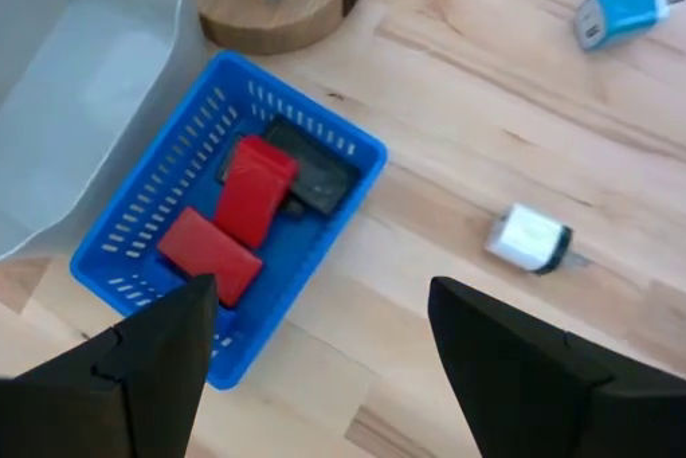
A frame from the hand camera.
Given the white plug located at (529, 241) and the small blue plug-in charger block located at (622, 12), which one is farther from the end-effector's fingertips? Answer: The small blue plug-in charger block
The red block located at (198, 247) stays where it is. Does the small blue plug-in charger block located at (622, 12) need to be moved left or right to reach it? Answer: Left
Image-space vertical direction needed to move the small blue plug-in charger block located at (622, 12) onto the red block located at (198, 247): up or down? Answer: Down
